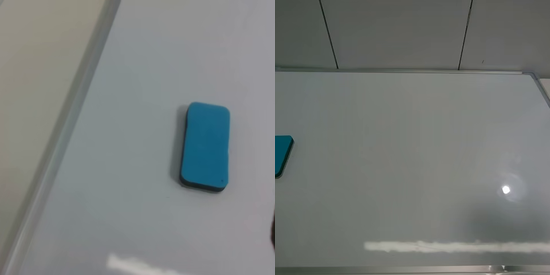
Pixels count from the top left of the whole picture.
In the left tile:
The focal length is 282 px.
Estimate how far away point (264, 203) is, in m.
0.312
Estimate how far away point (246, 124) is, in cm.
35.3
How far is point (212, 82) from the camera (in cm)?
38.0
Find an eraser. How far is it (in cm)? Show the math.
Location: (204, 147)
Edge pixels: (202, 188), (212, 104)
Size in the image = sqrt((212 - 202)^2 + (188 - 104)^2) = 85 px
Actual size: about 10.3 cm
Distance = focal length * actual size / size in the image = 282 * 10.3 / 85 = 34.2 cm
